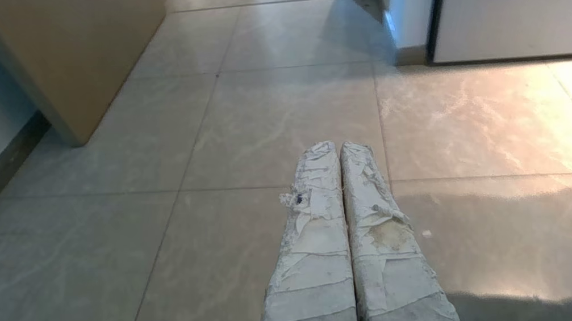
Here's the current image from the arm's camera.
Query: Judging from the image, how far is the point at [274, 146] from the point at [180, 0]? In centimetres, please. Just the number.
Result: 137.1
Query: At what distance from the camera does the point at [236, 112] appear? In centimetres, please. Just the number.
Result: 131.4
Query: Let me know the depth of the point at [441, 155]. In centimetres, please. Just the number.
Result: 103.7
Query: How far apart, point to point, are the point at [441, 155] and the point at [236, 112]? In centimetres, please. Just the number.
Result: 69.9
